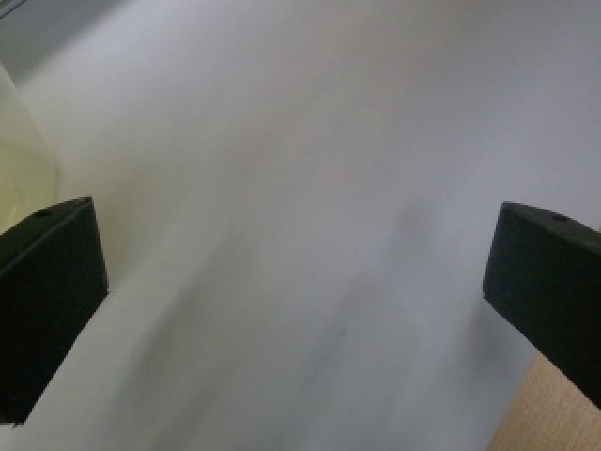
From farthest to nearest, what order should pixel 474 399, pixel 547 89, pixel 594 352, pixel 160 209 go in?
pixel 547 89 > pixel 160 209 > pixel 474 399 > pixel 594 352

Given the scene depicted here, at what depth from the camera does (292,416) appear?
0.354 feet

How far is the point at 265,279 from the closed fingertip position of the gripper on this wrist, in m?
0.02

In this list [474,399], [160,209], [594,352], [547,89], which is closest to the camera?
[594,352]

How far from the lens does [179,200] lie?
13.7cm

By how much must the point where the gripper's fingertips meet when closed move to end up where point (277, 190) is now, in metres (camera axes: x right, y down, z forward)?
(-0.009, -0.014, 0.026)

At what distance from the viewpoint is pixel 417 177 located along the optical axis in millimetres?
141

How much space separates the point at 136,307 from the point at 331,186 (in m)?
0.07

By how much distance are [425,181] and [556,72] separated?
0.238 feet

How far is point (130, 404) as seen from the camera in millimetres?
108

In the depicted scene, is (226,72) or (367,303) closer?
(367,303)

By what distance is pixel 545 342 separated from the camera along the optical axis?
0.273ft

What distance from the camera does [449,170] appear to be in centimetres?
14.2

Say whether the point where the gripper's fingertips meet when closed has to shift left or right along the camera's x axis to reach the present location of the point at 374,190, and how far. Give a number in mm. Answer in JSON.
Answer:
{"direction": "right", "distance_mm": 24}

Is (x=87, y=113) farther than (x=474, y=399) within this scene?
Yes

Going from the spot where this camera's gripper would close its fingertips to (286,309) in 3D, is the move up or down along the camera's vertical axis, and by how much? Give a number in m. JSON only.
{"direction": "down", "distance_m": 0.023}

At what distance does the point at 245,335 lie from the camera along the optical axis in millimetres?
117

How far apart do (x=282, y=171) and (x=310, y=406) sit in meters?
0.07

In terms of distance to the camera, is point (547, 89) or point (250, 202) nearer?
point (250, 202)

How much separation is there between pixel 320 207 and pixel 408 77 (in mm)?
66

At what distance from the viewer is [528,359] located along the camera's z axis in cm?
11.5

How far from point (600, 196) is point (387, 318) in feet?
0.27

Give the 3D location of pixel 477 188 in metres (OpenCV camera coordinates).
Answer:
(0.058, -0.012, 0.139)

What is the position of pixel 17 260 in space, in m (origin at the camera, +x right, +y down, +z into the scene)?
(-0.045, 0.006, 0.061)

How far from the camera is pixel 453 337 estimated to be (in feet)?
0.39

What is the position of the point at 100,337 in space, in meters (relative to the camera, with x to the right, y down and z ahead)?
(-0.059, 0.033, 0.116)

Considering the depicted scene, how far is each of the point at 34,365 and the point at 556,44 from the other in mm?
201
